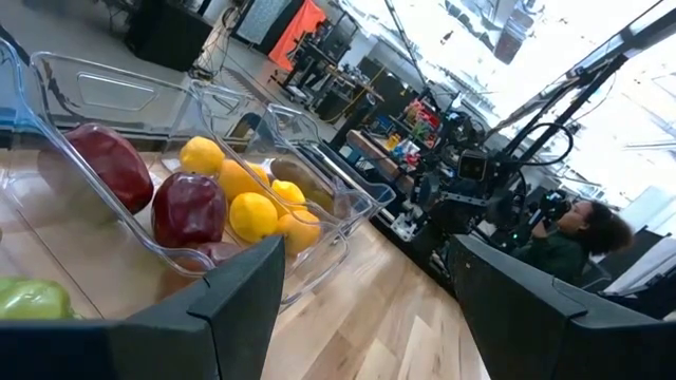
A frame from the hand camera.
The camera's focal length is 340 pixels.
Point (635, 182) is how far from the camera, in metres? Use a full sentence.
From the viewpoint of this photo, point (635, 182) is 4.228 metres away.
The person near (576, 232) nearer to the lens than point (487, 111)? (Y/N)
Y.
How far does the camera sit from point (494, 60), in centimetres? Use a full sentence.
Point (494, 60) sits 474.9 centimetres from the camera.
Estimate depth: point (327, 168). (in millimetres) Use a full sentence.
In this image, the depth of point (327, 168) is roughly 825 millimetres.
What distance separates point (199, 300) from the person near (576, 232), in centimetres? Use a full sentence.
The distance from point (199, 300) to the person near (576, 232) is 222.7 centimetres.
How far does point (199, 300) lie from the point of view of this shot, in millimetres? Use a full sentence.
From the viewpoint of this photo, point (199, 300) is 65 millimetres away.
